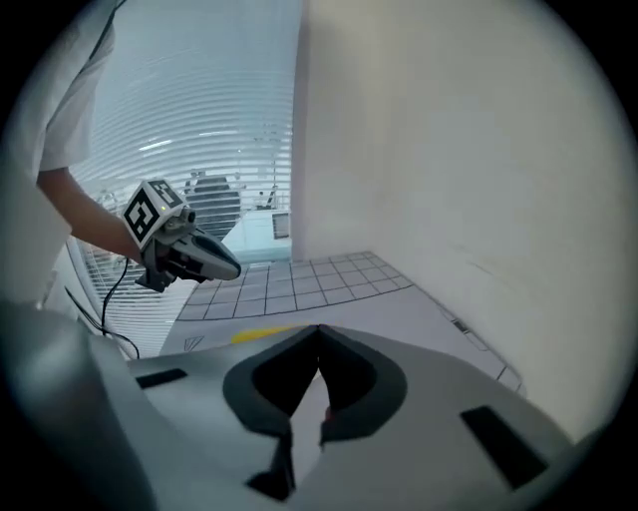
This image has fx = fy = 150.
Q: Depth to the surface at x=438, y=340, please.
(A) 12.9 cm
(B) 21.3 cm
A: B
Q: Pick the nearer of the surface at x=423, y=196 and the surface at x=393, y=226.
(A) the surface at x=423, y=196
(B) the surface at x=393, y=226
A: A
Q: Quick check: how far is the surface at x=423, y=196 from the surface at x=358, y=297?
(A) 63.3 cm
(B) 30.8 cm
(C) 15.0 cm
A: B
